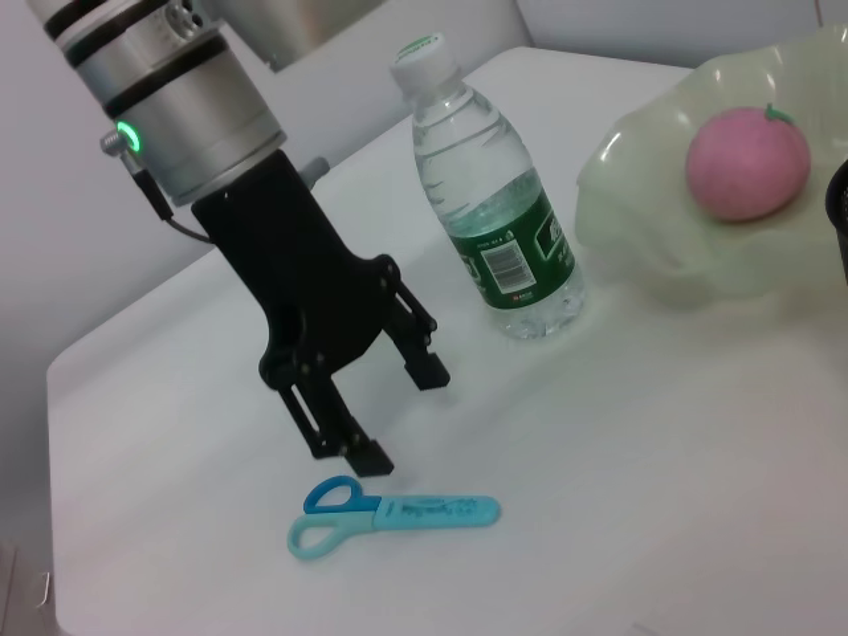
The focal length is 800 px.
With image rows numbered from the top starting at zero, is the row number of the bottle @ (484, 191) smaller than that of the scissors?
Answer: yes
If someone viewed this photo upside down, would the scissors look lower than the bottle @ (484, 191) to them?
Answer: no
